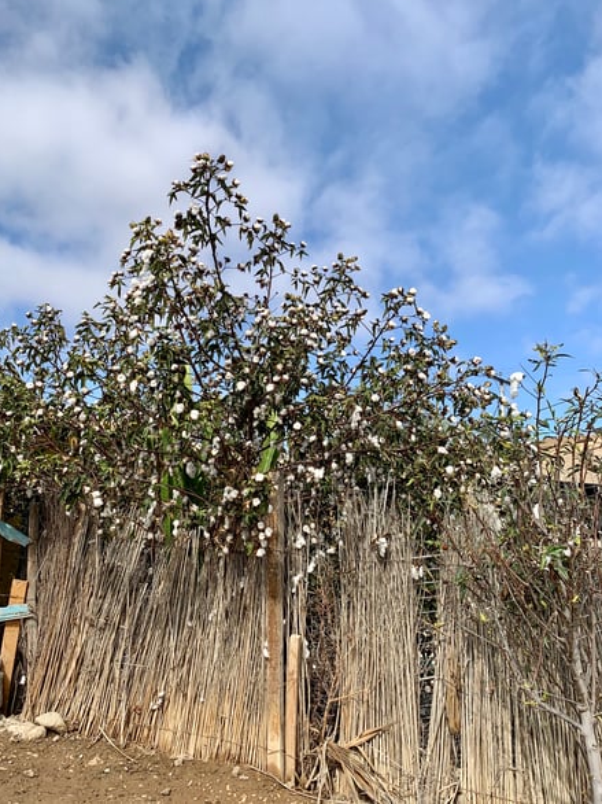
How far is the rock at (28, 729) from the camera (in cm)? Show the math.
Opposite edges: (5, 729), (46, 732)
Real size ≈ 24.7 cm
Apparent size = √((46 - 5)² + (732 - 729)²) = 41 px
Focal length ≈ 710 px
Distance from the camera = focal length · real size / apparent size = 710 · 24.7 / 41 = 427.7 cm
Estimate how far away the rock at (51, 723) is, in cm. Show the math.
Opposite edges: (35, 718), (67, 727)
Real size ≈ 20.5 cm
Apparent size = √((67 - 35)² + (727 - 718)²) = 33 px
Distance from the camera = focal length · real size / apparent size = 710 · 20.5 / 33 = 441.1 cm
